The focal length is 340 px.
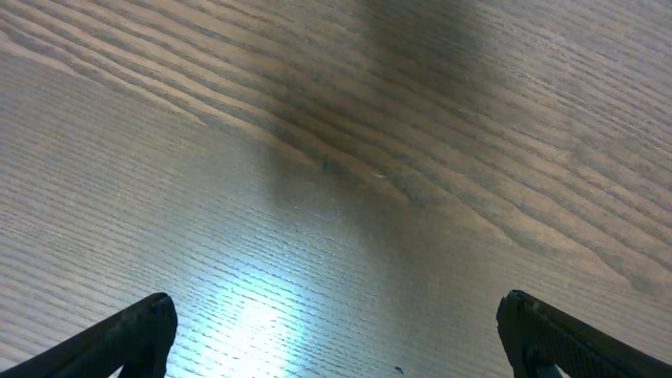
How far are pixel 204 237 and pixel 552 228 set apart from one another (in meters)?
0.225

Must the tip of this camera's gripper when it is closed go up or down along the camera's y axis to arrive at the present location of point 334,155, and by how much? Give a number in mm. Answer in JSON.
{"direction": "up", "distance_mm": 55}

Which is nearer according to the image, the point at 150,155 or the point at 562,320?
the point at 562,320

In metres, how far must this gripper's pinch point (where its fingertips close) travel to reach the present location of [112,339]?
0.052

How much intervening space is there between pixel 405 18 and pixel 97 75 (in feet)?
0.648

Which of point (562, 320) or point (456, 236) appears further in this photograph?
point (456, 236)

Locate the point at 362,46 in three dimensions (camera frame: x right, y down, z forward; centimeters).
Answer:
(1.5, -9.2, 21.9)

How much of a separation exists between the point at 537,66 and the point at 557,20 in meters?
0.035

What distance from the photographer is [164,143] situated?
0.210 metres

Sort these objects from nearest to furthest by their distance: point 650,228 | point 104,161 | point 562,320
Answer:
1. point 562,320
2. point 104,161
3. point 650,228

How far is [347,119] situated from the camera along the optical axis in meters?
0.217

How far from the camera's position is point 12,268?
0.202 meters

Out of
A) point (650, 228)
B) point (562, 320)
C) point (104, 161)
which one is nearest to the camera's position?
point (562, 320)

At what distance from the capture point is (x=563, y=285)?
0.734ft

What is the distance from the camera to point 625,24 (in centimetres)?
23.0

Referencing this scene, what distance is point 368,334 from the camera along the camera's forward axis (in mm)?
215

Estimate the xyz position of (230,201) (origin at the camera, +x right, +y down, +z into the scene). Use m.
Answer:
(-0.067, 0.007, 0.211)

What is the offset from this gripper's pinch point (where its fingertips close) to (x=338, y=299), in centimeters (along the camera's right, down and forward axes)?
(0.1, 3.5, 11.9)

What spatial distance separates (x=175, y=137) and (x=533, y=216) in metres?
0.235

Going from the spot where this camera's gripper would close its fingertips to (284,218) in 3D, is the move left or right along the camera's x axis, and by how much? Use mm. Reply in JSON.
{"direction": "left", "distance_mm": 33}

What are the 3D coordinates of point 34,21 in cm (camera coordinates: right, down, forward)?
(-18.6, -10.3, 20.7)

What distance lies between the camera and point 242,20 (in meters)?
0.214

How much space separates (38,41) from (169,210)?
131 millimetres

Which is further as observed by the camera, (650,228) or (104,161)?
(650,228)

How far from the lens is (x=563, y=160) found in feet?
0.740

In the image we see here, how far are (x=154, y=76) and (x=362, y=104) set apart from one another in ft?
0.429

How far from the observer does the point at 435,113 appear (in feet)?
0.724
